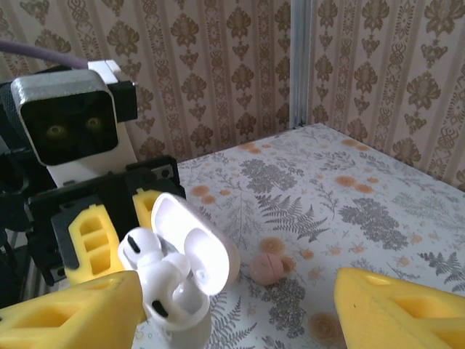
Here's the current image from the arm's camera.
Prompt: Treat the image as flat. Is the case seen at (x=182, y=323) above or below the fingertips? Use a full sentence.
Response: The case seen at (x=182, y=323) appears below the fingertips in the image.

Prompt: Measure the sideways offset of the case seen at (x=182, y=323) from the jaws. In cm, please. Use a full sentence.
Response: Lining my fingers up with the case seen at (x=182, y=323) takes a sideways move of 2cm to the left.

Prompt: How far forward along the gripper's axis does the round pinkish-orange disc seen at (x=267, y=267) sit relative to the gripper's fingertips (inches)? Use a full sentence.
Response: Ignoring sideways offset, the round pinkish-orange disc seen at (x=267, y=267) is ahead of the fingertips along the gripper's axis by 9in.

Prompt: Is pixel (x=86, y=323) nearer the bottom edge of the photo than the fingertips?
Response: Yes.

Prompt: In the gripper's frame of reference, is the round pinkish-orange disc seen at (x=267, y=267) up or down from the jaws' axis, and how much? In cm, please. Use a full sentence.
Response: For the arm to point straight at the round pinkish-orange disc seen at (x=267, y=267), its up/down shift in the tool frame is 21cm down.

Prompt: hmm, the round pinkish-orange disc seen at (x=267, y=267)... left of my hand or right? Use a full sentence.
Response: The round pinkish-orange disc seen at (x=267, y=267) is positioned to the gripper's right.

